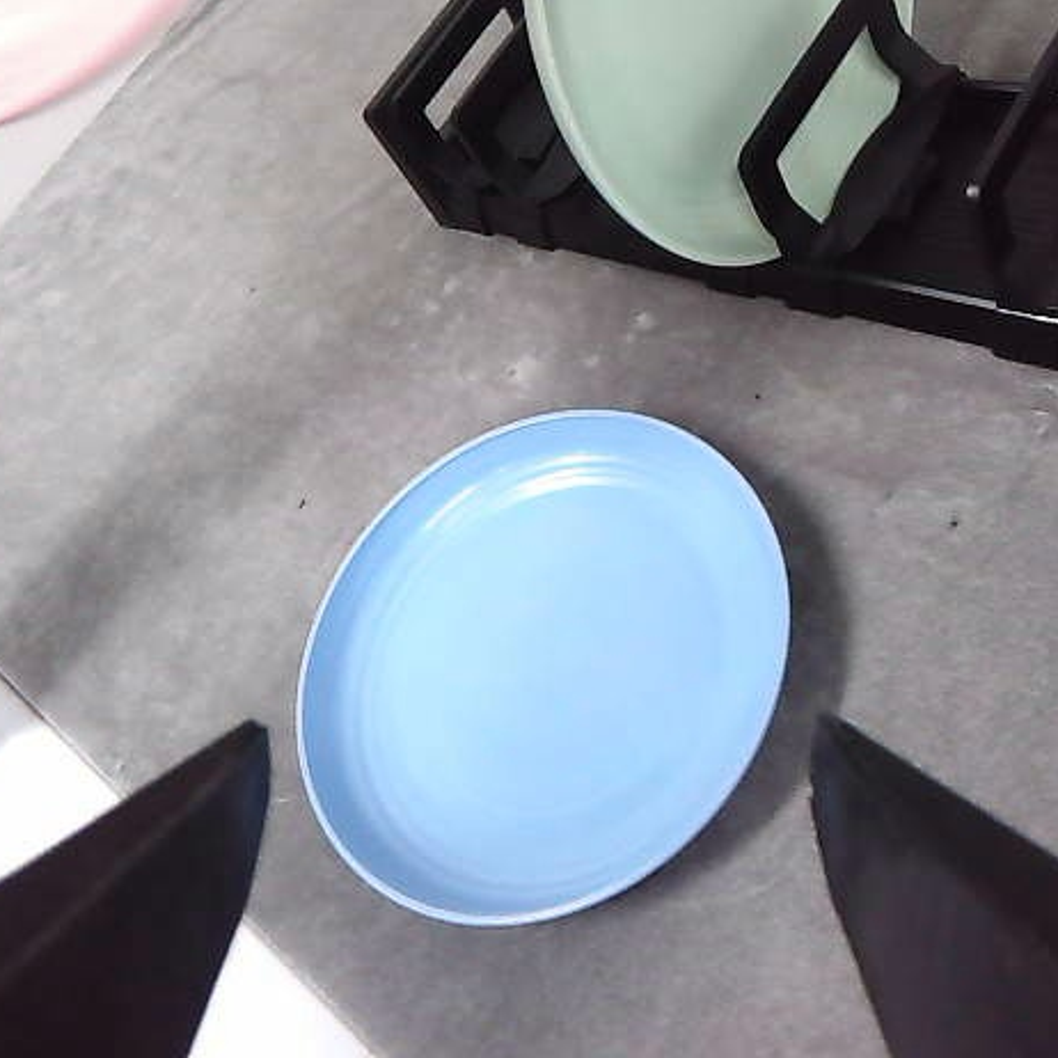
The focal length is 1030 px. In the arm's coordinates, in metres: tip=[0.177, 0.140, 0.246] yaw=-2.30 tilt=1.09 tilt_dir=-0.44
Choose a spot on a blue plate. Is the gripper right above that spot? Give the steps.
Blue plate: at (546, 658)
Where the gripper would land: (923, 1055)
Error right in the image ~ -0.106 m
Error up in the image ~ 0.138 m
Image right, in the arm's axes = (cos(yaw), sin(yaw)) = (cos(-2.30), sin(-2.30)) = (-0.666, -0.746)
Image up, in the arm's axes = (-sin(yaw), cos(yaw)) = (0.746, -0.666)
Move = error right * image right + error up * image up = -0.106 * (-0.666, -0.746) + 0.138 * (0.746, -0.666) = (0.174, -0.013) m
Goal = tip + move = (0.177, 0.140) + (0.174, -0.013) = (0.351, 0.127) m
Length of the move = sqrt(0.174**2 + (-0.013)**2) = 0.174 m
Lined up (within 0.02 m)? 0.174 >= 0.02, so no
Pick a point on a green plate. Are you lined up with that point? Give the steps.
Green plate: at (701, 97)
Where the gripper would land: (923, 1055)
Error right in the image ~ 0.004 m
Error up in the image ~ 0.320 m
Image right, in the arm's axes = (cos(yaw), sin(yaw)) = (cos(-2.30), sin(-2.30)) = (-0.666, -0.746)
Image up, in the arm's axes = (-sin(yaw), cos(yaw)) = (0.746, -0.666)
Move = error right * image right + error up * image up = 0.004 * (-0.666, -0.746) + 0.320 * (0.746, -0.666) = (0.236, -0.216) m
Goal = tip + move = (0.177, 0.140) + (0.236, -0.216) = (0.413, -0.076) m
Length of the move = sqrt(0.236**2 + (-0.216)**2) = 0.320 m
Lined up (within 0.02 m)? 0.320 >= 0.02, so no
